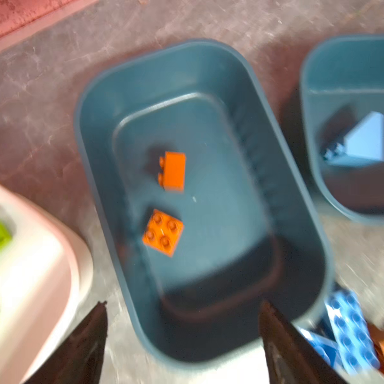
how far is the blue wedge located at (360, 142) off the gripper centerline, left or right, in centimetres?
18.2 cm right
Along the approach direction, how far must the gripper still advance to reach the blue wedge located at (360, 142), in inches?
6.0 in
